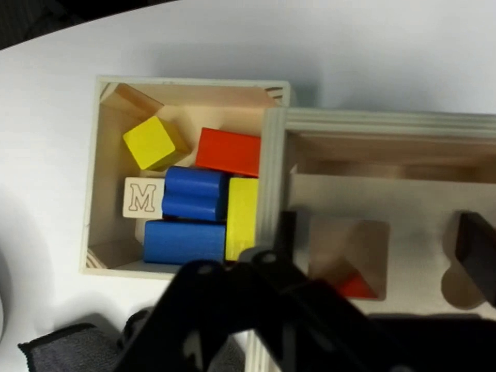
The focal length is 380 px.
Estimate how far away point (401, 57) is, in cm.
29.9
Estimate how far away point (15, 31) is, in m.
1.12
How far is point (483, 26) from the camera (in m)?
0.30
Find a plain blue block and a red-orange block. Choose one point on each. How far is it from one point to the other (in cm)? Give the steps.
Plain blue block: pixel (182, 242), depth ≈ 27.3 cm
Red-orange block: pixel (228, 150), depth ≈ 27.4 cm
Gap in the image plane ≈ 7.4 cm
Depth gap = 27.4 - 27.3 = 0.1 cm
Distance = √(gap in the image plane² + depth gap²) = √(7.4² + 0.1²) = 7.4 cm
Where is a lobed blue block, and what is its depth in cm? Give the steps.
Position in the image: (202, 208)
Opposite edges: (161, 203), (226, 210)
Span in pixels = √((226 - 161)² + (210 - 203)²) = 65 px
Actual span ≈ 4.5 cm
Depth = focal length × actual span / span in pixels = 380 × 4.5 / 65 = 26.3 cm
